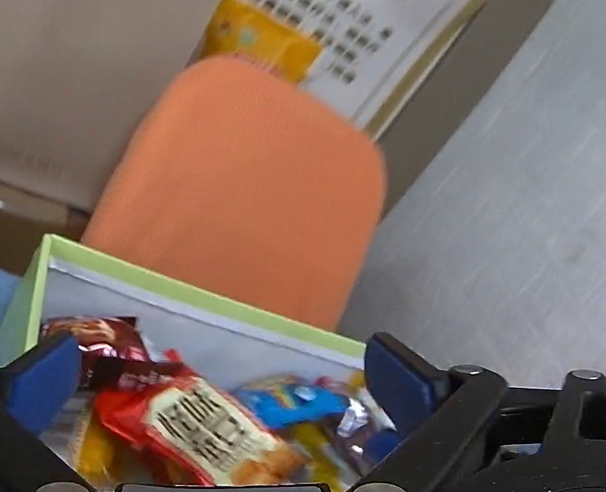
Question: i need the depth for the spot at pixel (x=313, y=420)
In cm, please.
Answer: Roughly 30.5 cm.

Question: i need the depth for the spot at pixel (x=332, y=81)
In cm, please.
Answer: Roughly 96.8 cm.

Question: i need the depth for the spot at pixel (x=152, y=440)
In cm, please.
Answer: Roughly 24.1 cm.

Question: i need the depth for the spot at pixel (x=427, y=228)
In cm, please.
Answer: Roughly 104.9 cm.

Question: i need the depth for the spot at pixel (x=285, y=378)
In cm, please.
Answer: Roughly 36.3 cm.

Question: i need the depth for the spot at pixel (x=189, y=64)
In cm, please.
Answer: Roughly 66.1 cm.

